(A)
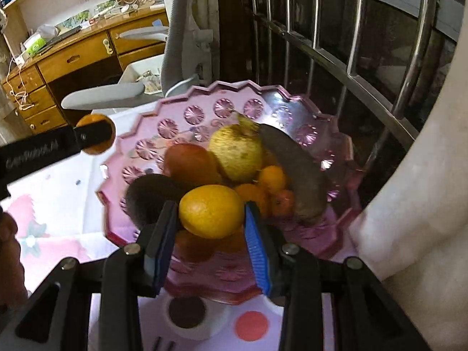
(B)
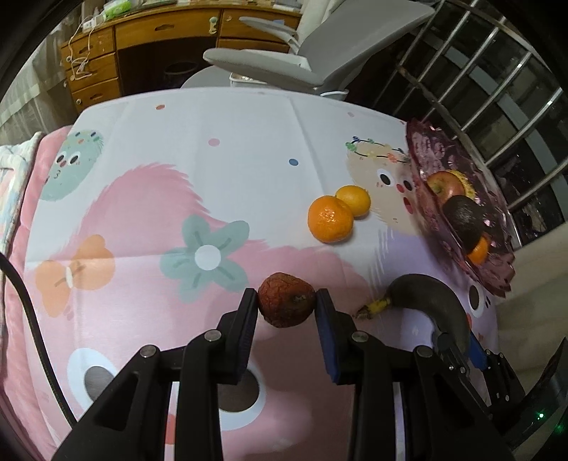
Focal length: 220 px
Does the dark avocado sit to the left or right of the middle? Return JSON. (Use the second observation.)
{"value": "right"}

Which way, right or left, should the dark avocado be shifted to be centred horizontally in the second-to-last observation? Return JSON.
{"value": "right"}

